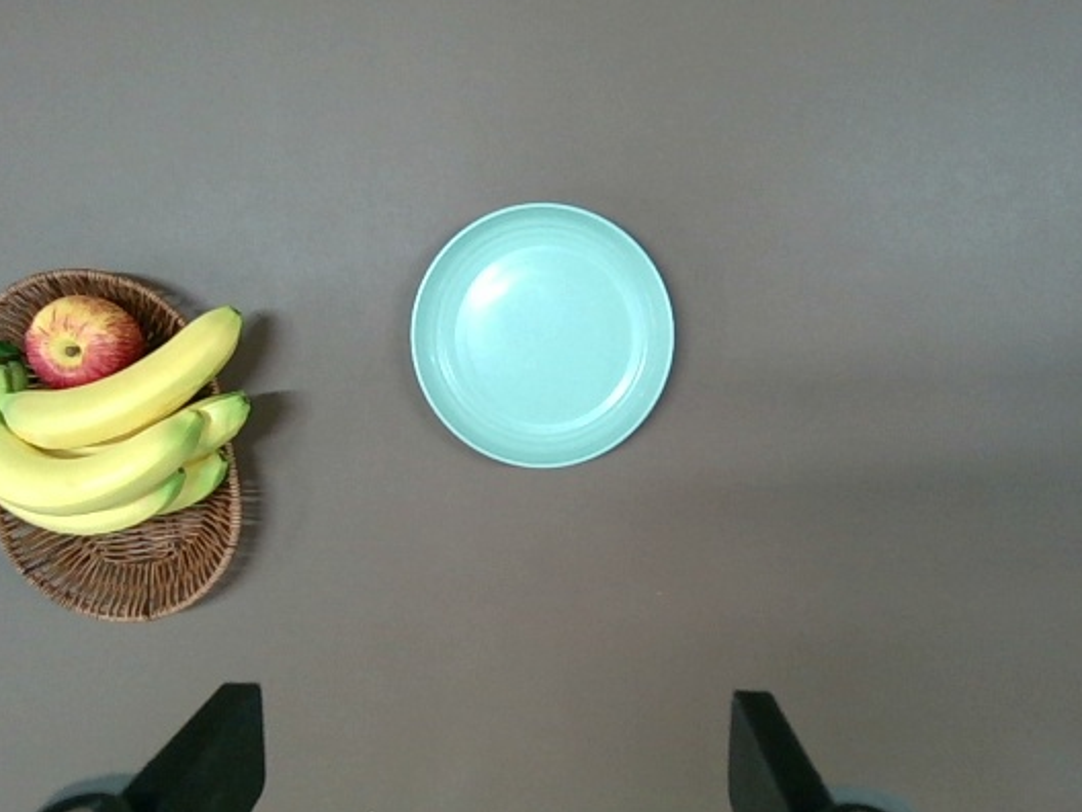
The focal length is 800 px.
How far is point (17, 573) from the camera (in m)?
0.664
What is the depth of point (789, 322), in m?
0.621
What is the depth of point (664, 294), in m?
0.591
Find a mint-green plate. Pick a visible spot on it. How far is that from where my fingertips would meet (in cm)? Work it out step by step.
Where the fingertips would meet: at (497, 735), depth ≈ 16.4 cm
Mint-green plate: at (544, 314), depth ≈ 61.9 cm
Forward = object depth - fingertip depth = 61.9 - 16.4 = 45.5 cm
Right of the fingertips ≈ 0.8 cm
Down from the fingertips ≈ -15.6 cm
Straight-line distance = sqrt(forward^2 + right^2 + down^2) = sqrt(45.5^2 + 0.8^2 + (-15.6)^2) = 48.1 cm
